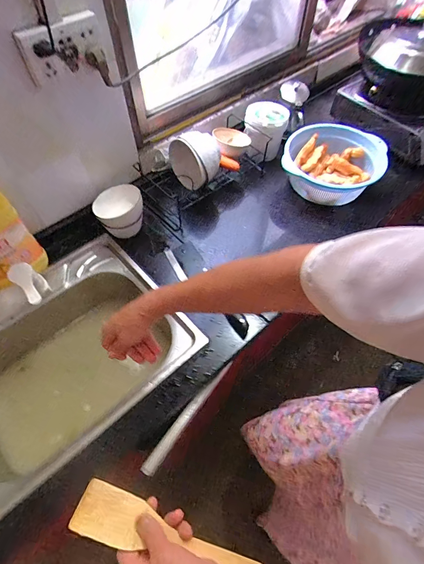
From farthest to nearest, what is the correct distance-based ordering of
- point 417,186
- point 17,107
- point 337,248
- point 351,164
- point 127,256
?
point 417,186 > point 351,164 > point 127,256 > point 17,107 > point 337,248

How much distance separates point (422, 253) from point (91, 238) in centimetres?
73.3

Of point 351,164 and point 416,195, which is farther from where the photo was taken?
point 416,195

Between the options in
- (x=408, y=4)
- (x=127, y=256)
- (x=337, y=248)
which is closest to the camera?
(x=337, y=248)

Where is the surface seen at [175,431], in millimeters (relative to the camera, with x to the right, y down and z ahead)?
(-75, 310, 652)

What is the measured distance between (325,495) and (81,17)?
3.017 ft

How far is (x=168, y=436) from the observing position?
2.111 ft

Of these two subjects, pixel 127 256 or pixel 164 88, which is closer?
pixel 127 256

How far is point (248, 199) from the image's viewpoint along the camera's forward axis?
3.128ft

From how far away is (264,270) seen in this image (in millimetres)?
393

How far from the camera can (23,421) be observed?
28.12 inches

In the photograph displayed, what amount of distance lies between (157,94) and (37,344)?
98.8cm

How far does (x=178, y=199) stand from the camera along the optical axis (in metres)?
0.861

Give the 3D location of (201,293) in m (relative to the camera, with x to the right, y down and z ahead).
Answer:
(-0.014, 0.016, 0.427)

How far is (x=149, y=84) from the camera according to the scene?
3.772 feet

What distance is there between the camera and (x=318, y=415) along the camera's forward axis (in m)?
0.631

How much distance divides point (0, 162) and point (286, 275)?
1.981ft

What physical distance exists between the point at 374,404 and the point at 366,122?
0.952 metres

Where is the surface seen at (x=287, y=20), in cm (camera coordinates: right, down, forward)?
(23.5, -81.7, 97.8)

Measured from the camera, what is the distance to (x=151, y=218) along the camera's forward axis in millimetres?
829

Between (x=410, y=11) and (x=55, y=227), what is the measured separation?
59.30 inches

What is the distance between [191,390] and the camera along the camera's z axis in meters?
0.661

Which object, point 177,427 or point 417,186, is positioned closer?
point 177,427
